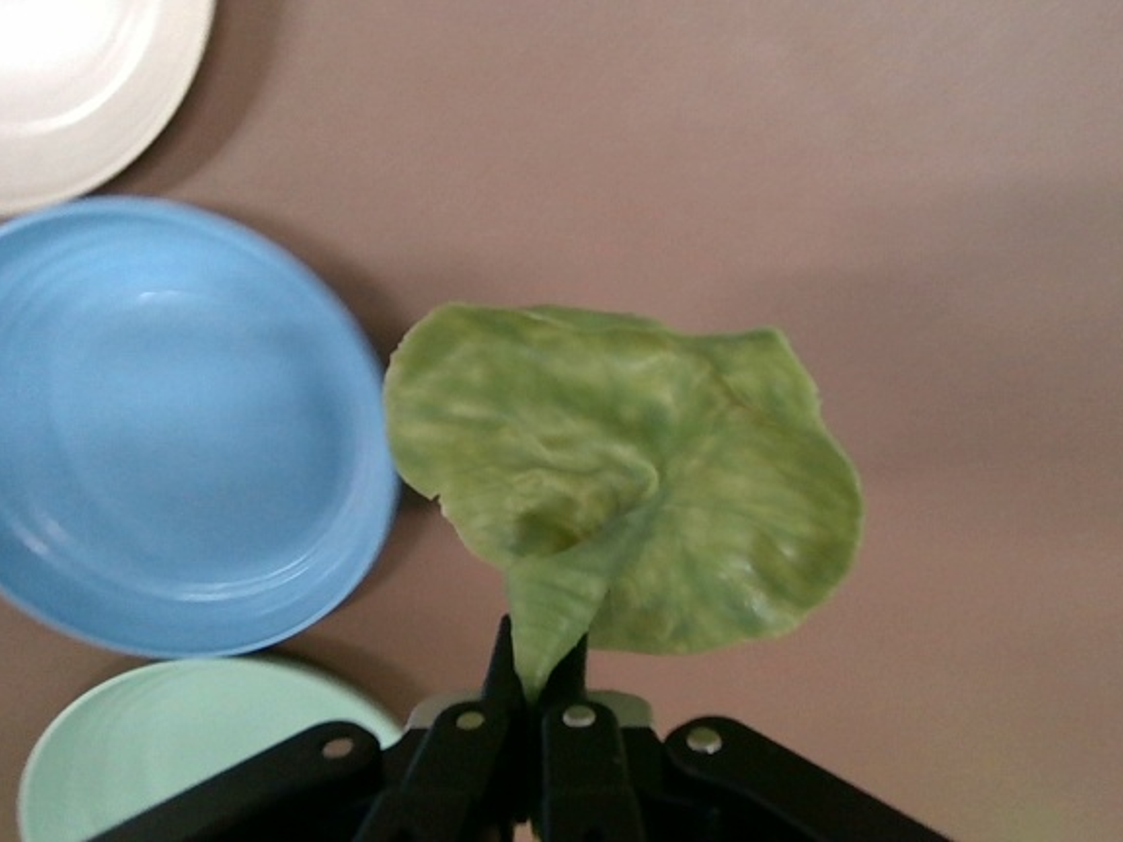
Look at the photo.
- the leaf at (656, 486) width across: 0.075 m.
- farther one between the plate at (184, 480) and the leaf at (656, 486): The plate.
- measured distance the leaf at (656, 486) to the plate at (184, 480): 0.275 m.
